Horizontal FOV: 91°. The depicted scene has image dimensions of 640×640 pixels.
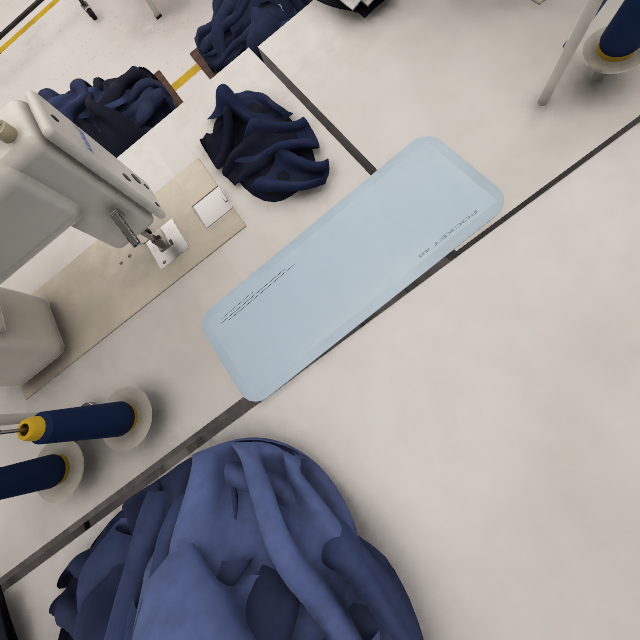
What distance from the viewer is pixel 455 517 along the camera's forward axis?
36.0cm

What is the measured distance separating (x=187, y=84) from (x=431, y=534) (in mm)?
2206

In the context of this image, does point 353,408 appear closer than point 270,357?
Yes

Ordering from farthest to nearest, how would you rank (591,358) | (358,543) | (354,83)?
(354,83), (591,358), (358,543)

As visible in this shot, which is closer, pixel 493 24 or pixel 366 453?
pixel 366 453

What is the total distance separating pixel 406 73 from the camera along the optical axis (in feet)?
1.634

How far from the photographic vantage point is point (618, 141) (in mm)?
403

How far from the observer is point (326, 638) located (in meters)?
0.313

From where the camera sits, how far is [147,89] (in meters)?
1.019

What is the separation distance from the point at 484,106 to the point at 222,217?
0.433 m

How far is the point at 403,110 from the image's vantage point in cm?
48.5

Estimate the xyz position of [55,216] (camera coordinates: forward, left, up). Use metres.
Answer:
(0.358, 0.304, 0.119)

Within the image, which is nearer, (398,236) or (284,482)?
(284,482)

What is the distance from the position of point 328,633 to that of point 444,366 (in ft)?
0.997

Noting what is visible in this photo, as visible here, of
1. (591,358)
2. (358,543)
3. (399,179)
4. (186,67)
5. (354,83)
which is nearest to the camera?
(358,543)

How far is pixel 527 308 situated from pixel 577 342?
0.065 meters

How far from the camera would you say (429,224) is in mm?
436

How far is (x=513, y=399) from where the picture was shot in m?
0.371

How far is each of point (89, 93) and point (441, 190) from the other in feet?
3.920

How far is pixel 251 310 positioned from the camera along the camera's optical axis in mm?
473

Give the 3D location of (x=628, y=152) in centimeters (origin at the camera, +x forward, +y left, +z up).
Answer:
(39.7, -39.4, 21.4)

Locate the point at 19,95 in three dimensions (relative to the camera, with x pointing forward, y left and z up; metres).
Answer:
(2.044, 1.974, 1.475)

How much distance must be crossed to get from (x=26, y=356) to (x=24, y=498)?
0.232 metres
